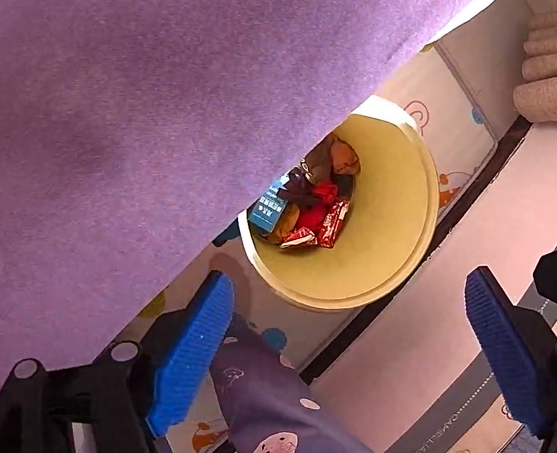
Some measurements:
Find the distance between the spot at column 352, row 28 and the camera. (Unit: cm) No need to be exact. About 18 centimeters.
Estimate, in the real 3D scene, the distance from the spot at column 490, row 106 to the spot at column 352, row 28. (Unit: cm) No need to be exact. Close to 80 centimeters.
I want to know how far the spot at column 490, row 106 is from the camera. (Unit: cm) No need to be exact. About 80 centimeters.
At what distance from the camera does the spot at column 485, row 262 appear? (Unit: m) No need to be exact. Depth: 0.63 meters.
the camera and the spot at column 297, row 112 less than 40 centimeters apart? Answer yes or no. Yes.
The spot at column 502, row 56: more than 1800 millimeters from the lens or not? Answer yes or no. No.
